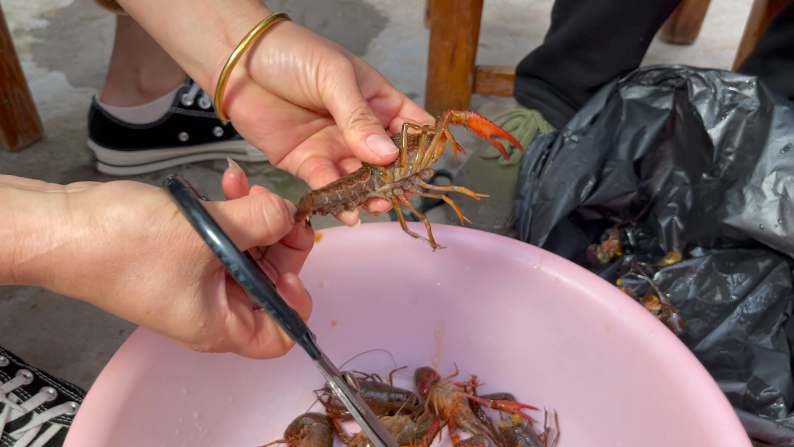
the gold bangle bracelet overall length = 2.8 inches
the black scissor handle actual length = 4.0 inches
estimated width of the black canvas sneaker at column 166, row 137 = 3.4 inches
